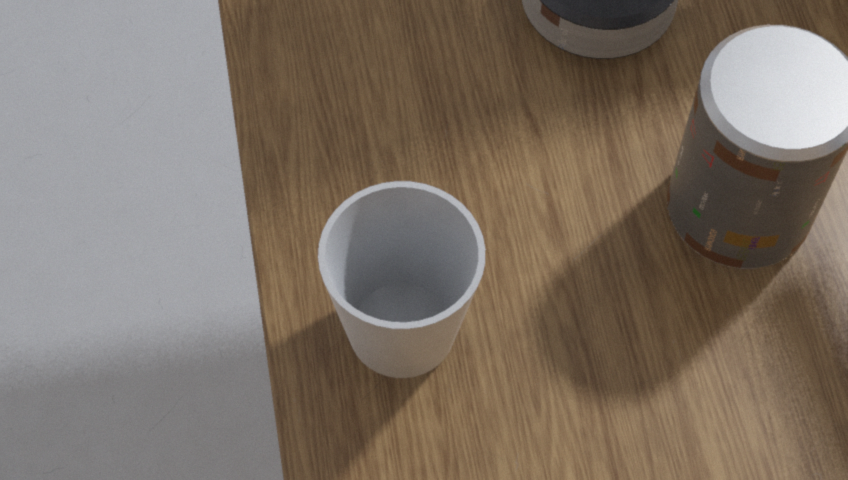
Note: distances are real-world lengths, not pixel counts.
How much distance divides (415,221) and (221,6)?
20.4 cm

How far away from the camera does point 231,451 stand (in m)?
1.462

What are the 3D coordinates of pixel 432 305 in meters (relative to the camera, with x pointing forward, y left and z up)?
(0.764, -0.004, -0.032)

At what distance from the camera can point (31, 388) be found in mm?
1490

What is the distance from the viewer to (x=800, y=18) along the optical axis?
855mm

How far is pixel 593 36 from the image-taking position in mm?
819

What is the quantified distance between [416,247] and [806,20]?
10.60 inches

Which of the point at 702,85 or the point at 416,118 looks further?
the point at 416,118

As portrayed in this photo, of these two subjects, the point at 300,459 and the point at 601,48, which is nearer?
the point at 300,459

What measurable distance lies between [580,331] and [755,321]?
8.6 centimetres

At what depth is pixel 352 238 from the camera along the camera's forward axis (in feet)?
2.374

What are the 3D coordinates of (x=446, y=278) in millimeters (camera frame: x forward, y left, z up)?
(748, -11, -18)

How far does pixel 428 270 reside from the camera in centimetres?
75.6

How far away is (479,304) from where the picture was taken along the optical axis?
77.0cm

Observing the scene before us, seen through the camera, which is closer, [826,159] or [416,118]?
[826,159]

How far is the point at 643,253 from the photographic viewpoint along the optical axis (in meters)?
0.784

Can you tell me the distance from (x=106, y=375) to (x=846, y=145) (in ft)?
3.136

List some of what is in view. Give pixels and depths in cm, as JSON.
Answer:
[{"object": "cup", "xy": [401, 273], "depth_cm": 76.3}]
